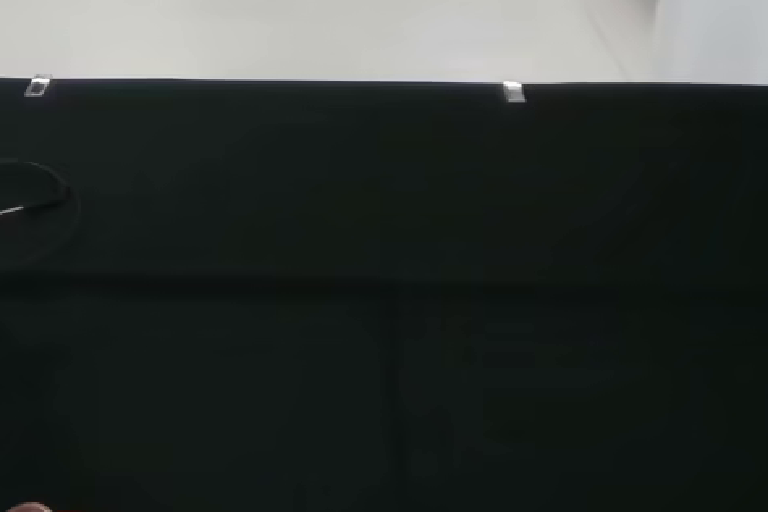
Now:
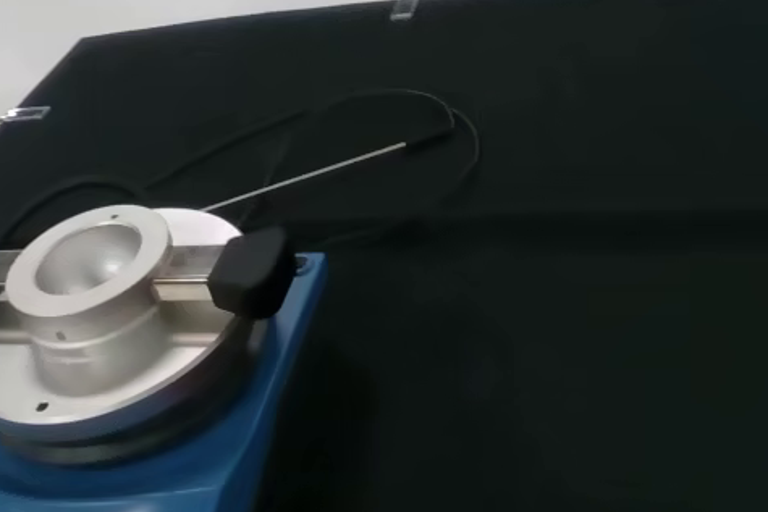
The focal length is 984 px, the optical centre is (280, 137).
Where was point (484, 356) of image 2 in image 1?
[58, 375]
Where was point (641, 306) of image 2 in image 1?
[172, 339]
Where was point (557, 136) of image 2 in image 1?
[139, 210]
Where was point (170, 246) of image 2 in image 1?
out of view
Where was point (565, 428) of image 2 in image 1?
[106, 424]
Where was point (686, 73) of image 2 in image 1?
[236, 169]
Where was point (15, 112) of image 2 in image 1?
out of view
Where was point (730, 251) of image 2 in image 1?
[236, 302]
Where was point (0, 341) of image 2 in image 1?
out of view
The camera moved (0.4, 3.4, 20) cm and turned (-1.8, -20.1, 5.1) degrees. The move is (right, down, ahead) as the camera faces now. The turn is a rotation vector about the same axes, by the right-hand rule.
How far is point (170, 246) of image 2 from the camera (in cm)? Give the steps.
Match in image 1: out of view, so can't triangulate
Depth ≈ 44.9 cm
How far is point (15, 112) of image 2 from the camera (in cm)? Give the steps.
Match in image 1: out of view, so can't triangulate
Depth ≈ 89.9 cm
